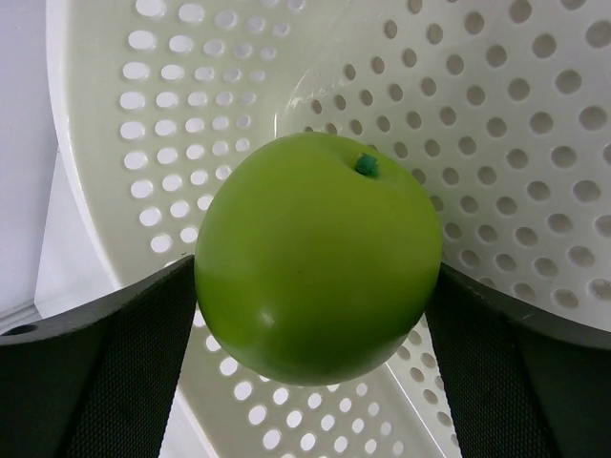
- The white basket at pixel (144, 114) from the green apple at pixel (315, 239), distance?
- 8.8 cm
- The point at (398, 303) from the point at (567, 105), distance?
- 7.3 cm
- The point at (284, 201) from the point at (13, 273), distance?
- 66.4 cm
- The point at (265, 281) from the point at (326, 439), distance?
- 10.2 cm
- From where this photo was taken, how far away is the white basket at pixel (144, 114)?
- 14.1 cm
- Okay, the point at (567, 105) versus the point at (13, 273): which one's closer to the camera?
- the point at (567, 105)
